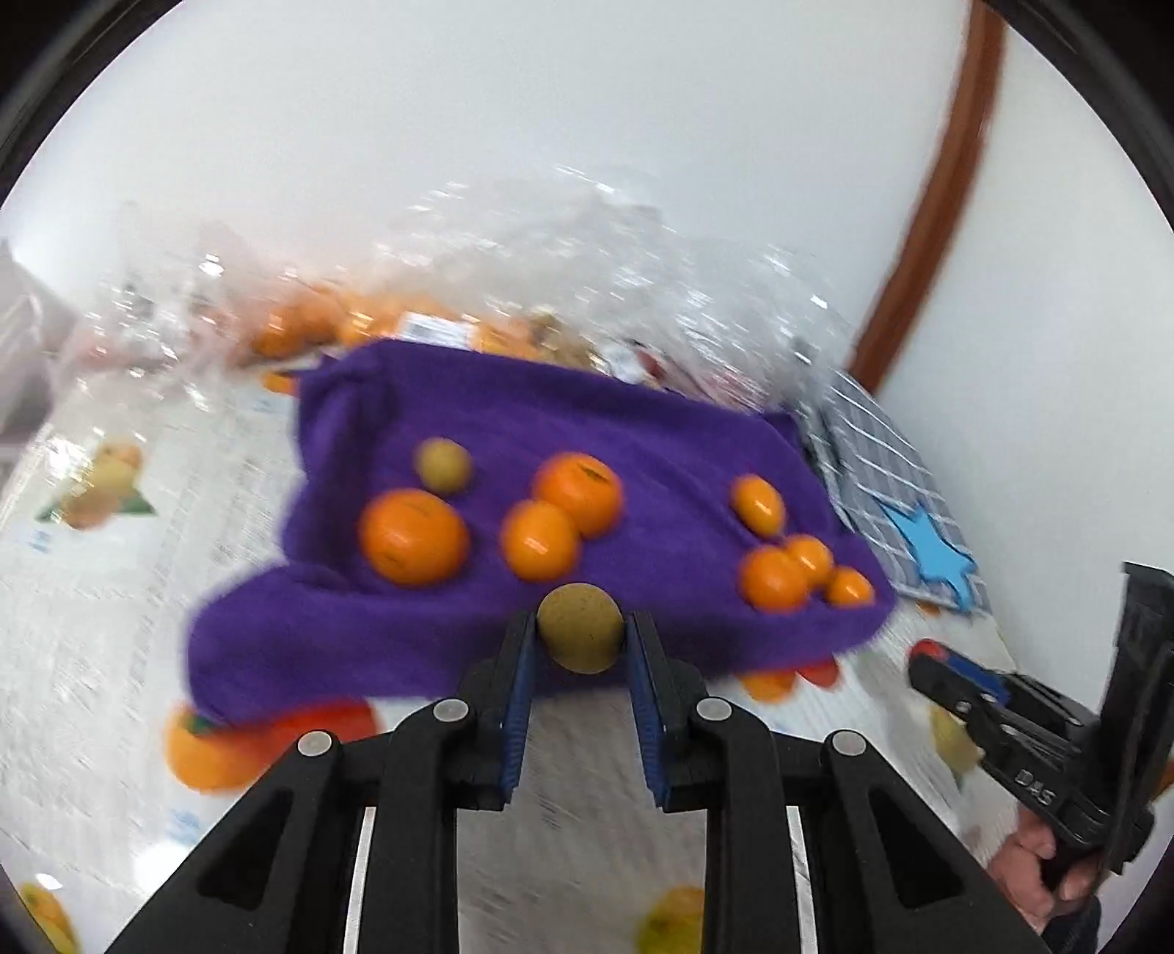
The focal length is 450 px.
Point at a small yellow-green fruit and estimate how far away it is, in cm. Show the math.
Pixel: (442, 461)
Opposite edges: (419, 477), (468, 454)
Span in the image = sqrt((468 - 419)^2 + (477 - 454)^2) = 54 px
Real span ≈ 2.7 cm
Depth = focal length * real span / span in the image = 450 * 2.7 / 54 = 22.5 cm
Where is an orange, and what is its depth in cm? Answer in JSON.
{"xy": [413, 538], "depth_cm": 16.4}
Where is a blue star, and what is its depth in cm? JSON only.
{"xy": [939, 561], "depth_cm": 33.8}
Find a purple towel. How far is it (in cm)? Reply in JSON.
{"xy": [320, 627], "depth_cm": 12.0}
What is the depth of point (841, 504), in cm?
34.3
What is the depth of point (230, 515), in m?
0.17
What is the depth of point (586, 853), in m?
0.12
